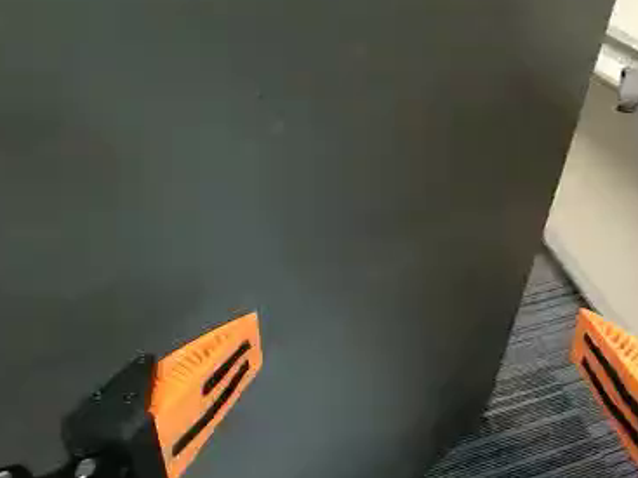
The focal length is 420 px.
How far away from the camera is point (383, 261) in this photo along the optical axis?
0.368 m

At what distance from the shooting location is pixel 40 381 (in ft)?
0.843

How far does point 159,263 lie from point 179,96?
0.310ft

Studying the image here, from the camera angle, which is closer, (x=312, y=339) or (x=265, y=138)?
(x=265, y=138)

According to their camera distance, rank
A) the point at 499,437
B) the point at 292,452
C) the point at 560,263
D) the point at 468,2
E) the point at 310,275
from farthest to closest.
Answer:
the point at 560,263
the point at 499,437
the point at 292,452
the point at 310,275
the point at 468,2

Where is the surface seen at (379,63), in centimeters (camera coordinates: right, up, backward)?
(3.7, 10.9, -25.1)

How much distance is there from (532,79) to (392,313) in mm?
265

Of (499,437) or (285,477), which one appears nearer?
(285,477)

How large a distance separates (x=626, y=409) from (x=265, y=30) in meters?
0.223

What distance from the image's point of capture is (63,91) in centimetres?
18.7

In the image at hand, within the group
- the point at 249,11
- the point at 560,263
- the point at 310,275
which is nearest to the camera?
the point at 249,11

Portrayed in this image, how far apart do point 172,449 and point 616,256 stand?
1.206 m

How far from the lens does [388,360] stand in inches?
18.88

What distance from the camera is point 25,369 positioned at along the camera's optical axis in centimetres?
24.8

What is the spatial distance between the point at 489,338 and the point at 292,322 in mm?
436

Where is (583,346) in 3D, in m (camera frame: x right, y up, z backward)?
(0.110, -0.046, -0.155)

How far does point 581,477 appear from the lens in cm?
81.3

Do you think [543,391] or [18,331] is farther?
[543,391]

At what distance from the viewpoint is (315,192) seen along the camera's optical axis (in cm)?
28.2

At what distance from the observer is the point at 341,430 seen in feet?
1.666

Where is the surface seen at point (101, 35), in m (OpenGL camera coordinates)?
(-0.084, 0.081, -0.182)

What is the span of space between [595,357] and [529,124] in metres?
0.297

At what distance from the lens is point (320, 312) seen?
1.172 feet
